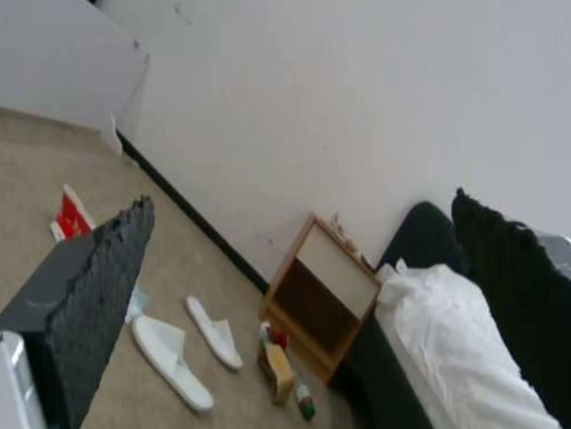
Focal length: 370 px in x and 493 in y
distance camera the spot at pixel (193, 134) 1.96m
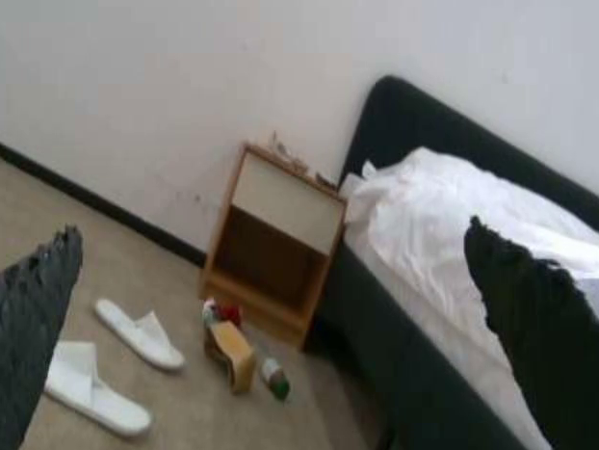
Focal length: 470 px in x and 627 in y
distance camera the spot at pixel (504, 120) 2.01m
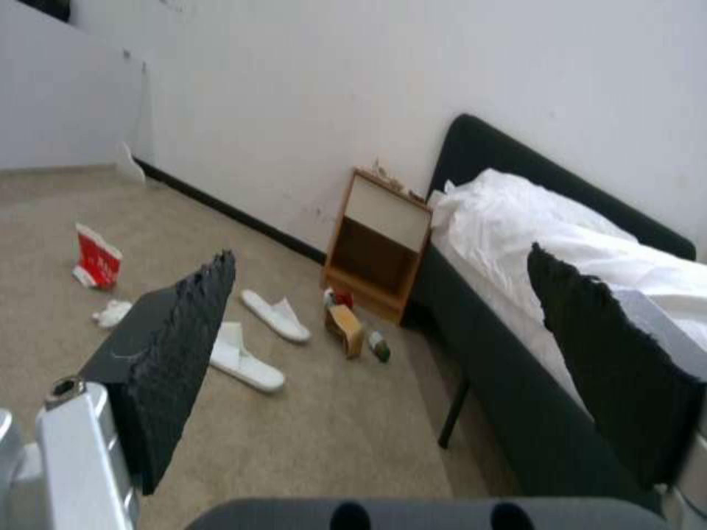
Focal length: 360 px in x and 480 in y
distance camera the spot at pixel (244, 355) 0.92m
